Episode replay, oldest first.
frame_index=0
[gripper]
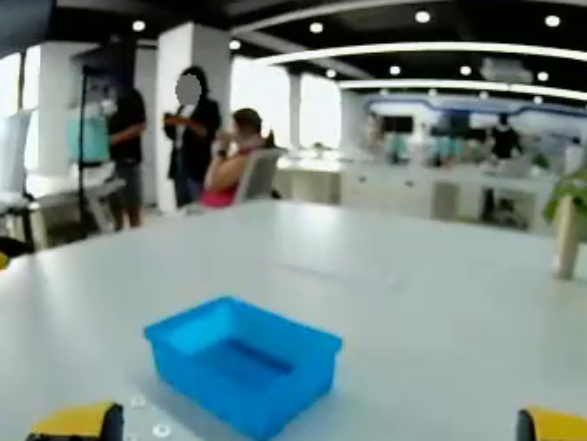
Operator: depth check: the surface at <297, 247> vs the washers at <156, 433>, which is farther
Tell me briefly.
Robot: The surface at <297, 247> is the farther one.
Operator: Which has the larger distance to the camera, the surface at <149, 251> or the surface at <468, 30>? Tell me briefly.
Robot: I think the surface at <468, 30>.
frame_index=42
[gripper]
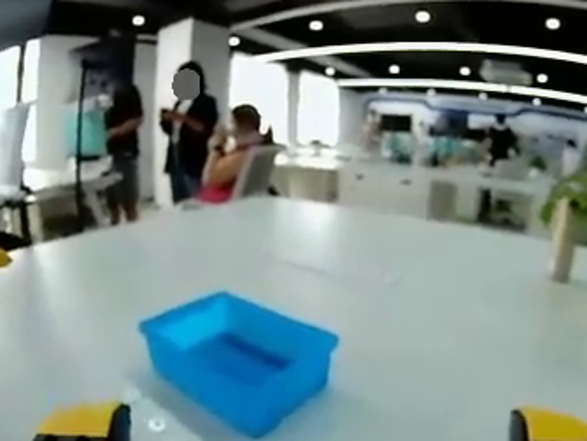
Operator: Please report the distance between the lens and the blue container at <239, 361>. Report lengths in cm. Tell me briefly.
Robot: Close to 37.9 cm.
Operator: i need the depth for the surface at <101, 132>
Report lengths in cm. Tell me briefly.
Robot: That's 186.2 cm.
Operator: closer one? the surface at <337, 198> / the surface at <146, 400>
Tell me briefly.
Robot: The surface at <146, 400> sits closer.
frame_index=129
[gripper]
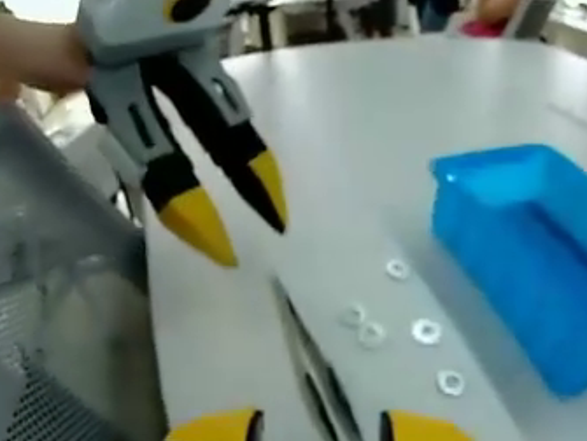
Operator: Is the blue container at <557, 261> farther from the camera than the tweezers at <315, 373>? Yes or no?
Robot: yes
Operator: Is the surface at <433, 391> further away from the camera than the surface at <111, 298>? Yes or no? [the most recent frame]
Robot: no
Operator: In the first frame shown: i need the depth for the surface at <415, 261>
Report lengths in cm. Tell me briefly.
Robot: Its depth is about 72.6 cm.
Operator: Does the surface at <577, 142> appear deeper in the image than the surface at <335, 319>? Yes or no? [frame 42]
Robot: yes
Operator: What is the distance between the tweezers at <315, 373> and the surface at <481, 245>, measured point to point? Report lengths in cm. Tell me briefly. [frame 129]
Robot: The distance is about 12.1 cm.
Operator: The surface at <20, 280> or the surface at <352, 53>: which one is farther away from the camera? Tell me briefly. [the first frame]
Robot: The surface at <352, 53> sits farther back.
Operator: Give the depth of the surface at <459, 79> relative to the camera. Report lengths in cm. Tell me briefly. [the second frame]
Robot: Somewhere near 484.5 cm.
